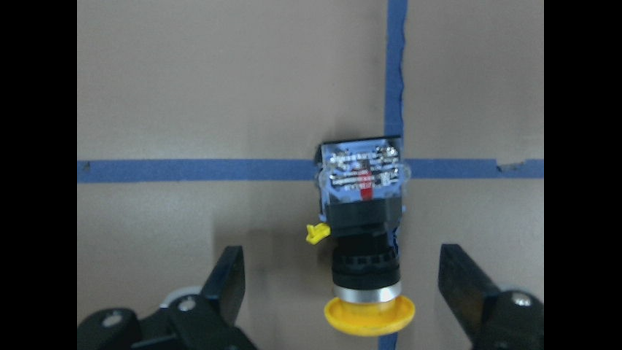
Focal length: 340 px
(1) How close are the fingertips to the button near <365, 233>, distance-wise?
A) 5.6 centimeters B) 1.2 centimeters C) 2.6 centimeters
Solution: C
